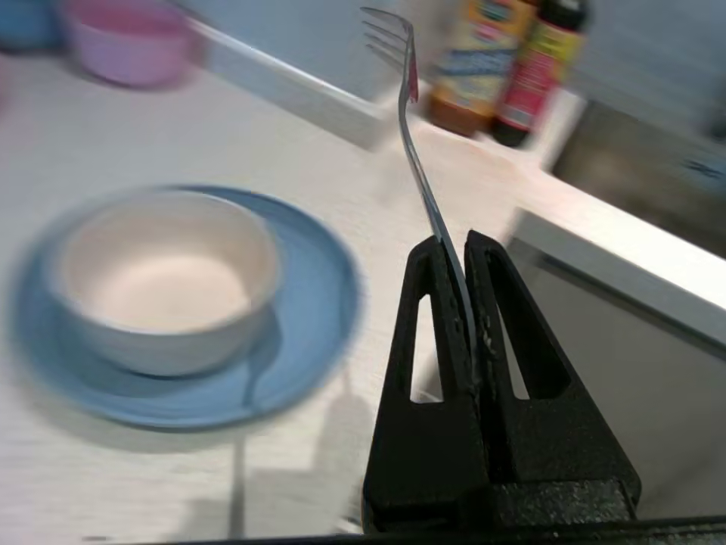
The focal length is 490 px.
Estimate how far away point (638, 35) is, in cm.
88.6
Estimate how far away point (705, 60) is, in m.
0.871
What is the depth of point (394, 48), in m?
0.471
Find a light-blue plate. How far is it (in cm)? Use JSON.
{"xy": [264, 381], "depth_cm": 27.6}
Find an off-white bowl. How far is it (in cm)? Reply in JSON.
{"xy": [203, 243], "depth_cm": 32.6}
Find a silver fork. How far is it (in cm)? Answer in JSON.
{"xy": [392, 38], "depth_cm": 46.5}
